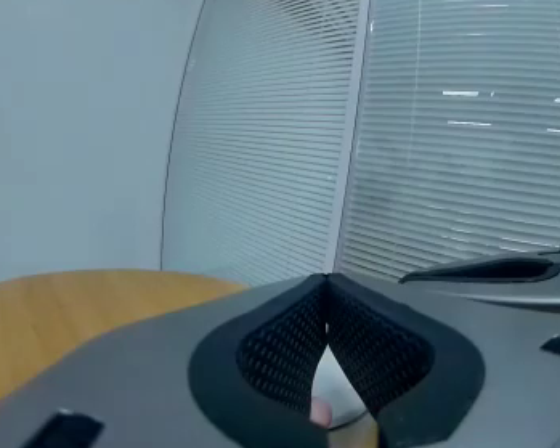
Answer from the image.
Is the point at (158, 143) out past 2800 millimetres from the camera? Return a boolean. false
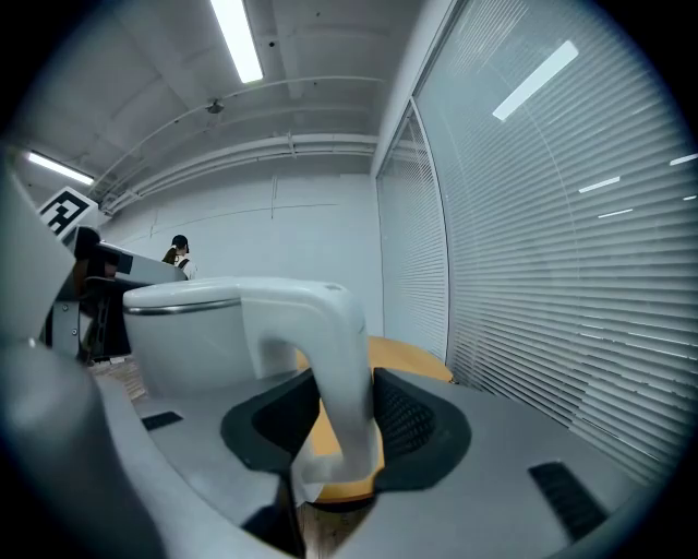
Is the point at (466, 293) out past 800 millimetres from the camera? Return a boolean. false
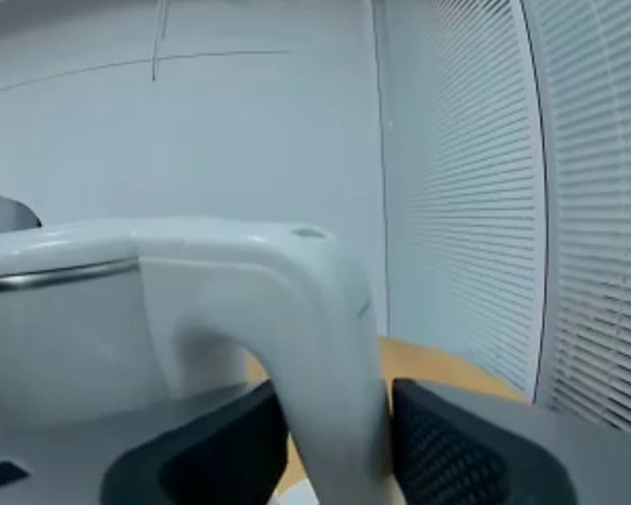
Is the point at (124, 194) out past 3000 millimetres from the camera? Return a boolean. false
